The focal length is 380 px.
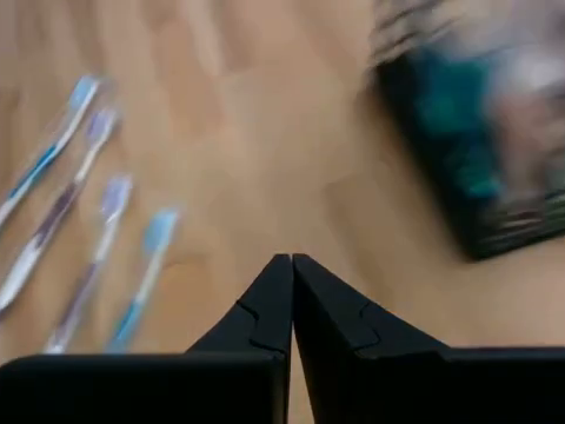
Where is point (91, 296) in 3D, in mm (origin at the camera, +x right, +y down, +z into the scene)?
(-136, 60, 266)

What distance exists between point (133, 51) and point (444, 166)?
290 millimetres

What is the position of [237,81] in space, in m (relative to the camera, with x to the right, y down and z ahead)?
(-0.038, -0.109, 0.318)

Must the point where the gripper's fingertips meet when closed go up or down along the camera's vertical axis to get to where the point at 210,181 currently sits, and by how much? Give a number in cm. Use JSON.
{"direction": "up", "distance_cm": 4.0}

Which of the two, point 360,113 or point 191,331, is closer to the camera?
point 191,331

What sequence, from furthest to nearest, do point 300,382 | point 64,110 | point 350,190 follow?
point 64,110 > point 350,190 > point 300,382

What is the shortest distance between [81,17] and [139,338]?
0.332 m

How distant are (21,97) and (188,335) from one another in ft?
0.940

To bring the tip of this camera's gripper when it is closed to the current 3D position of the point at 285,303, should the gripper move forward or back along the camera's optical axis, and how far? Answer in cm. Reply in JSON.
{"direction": "back", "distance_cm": 3.5}

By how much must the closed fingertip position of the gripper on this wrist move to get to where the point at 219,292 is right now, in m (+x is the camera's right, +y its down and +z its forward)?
(-0.047, 0.036, 0.145)

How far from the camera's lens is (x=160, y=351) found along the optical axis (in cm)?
24.5

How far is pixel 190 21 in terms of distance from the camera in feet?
1.155

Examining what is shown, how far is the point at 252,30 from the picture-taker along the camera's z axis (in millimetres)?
336

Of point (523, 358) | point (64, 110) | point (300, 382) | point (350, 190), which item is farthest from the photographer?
point (64, 110)

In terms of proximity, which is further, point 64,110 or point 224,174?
point 64,110

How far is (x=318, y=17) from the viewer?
0.330 m

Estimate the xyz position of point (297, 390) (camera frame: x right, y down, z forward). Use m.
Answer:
(0.008, 0.105, 0.228)

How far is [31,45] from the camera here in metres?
0.376

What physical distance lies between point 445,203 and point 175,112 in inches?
8.58

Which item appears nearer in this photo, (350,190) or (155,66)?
(350,190)

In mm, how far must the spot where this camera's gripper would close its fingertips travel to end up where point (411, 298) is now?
151

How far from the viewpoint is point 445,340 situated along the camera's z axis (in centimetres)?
22.7

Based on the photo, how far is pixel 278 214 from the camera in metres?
0.269

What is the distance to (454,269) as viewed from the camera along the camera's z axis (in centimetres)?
24.0

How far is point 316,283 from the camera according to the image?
86 millimetres

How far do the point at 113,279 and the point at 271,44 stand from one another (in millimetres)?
230

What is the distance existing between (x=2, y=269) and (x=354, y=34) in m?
0.337
